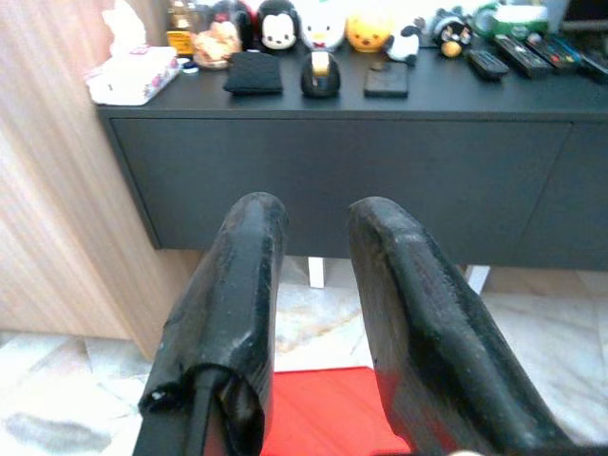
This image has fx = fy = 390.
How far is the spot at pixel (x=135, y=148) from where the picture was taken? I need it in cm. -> 72.8 centimeters.
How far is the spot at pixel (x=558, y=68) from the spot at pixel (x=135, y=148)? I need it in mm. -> 807 millimeters.
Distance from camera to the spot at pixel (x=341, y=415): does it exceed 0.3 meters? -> Yes.
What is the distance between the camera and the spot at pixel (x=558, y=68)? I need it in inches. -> 27.9 inches.
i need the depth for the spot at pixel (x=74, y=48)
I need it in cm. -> 63.8 centimeters.
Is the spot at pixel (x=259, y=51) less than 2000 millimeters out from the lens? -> Yes.
